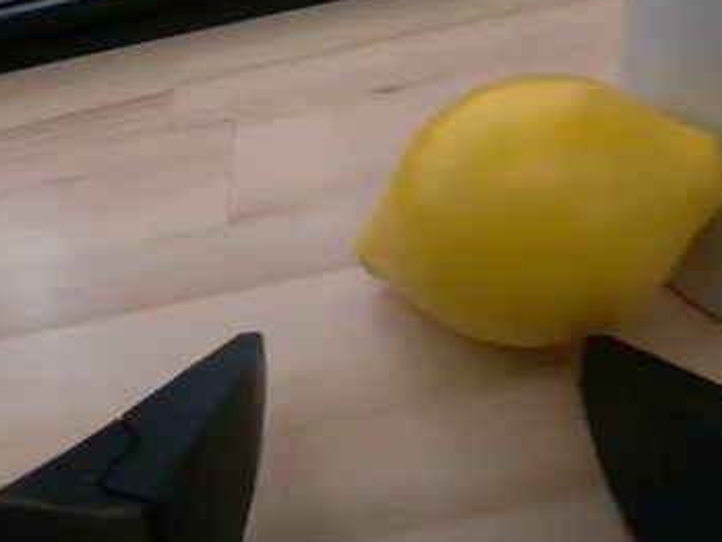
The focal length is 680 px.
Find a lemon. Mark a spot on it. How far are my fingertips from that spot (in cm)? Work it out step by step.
Where the fingertips would meet: at (415, 368), depth ≈ 10.9 cm
Lemon: at (555, 193), depth ≈ 8.7 cm
Ahead = object depth − fingertip depth = 8.7 − 10.9 = -2.2 cm
Right of the fingertips ≈ 1.6 cm
Down from the fingertips ≈ -2.6 cm
Straight-line distance = √(ahead² + right² + down²) = √((-2.2)² + 1.6² + (-2.6)²) = 3.8 cm
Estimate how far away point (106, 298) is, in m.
0.134
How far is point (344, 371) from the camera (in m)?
0.112
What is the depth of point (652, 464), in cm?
8.7
